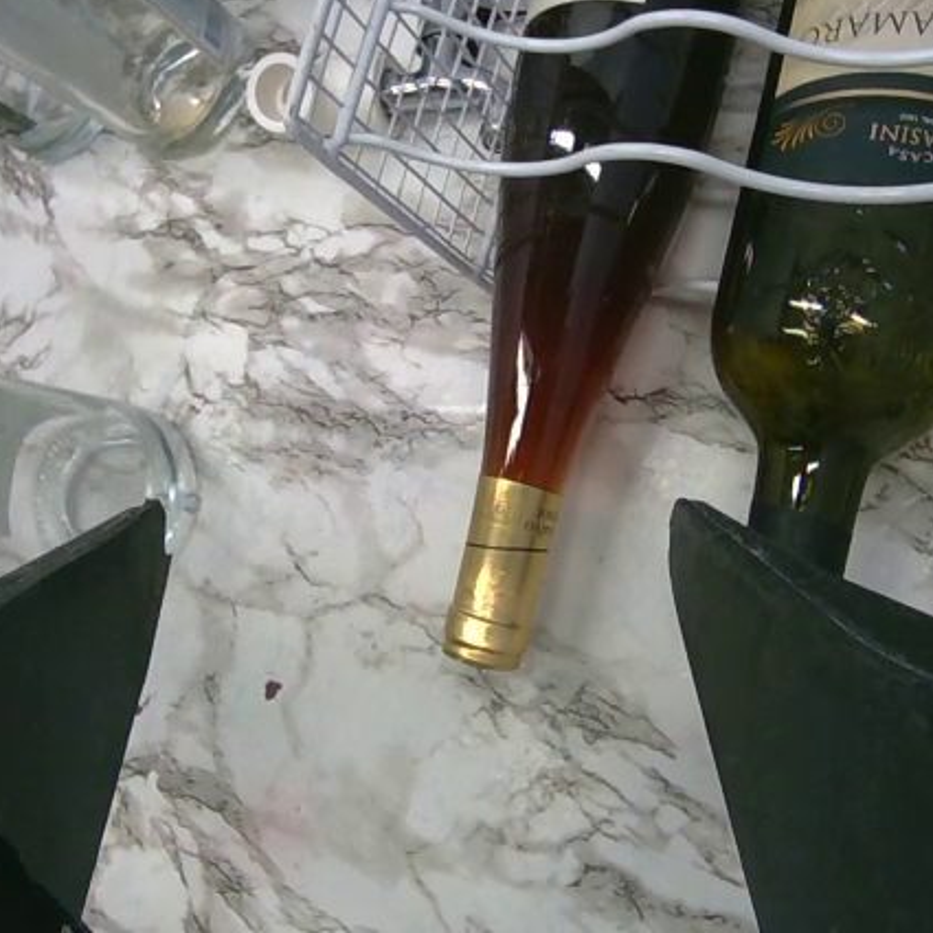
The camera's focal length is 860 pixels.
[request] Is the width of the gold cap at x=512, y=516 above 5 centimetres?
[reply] No.
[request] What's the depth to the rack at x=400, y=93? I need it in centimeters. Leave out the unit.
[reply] 38.0
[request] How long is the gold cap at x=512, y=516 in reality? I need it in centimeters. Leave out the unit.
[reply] 6.1
